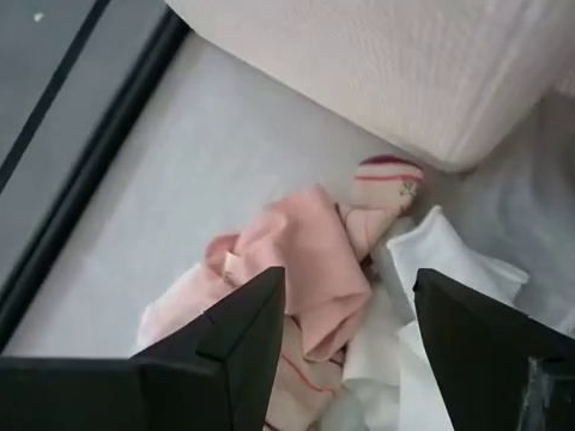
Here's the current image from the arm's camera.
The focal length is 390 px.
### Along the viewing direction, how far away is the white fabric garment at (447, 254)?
0.189 m.

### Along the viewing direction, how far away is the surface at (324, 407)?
0.218 m.

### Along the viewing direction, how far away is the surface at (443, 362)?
0.084 m.

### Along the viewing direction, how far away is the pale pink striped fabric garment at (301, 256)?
0.231 m.

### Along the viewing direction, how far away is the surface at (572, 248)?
0.181 m.

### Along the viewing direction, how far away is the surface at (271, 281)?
0.094 m.

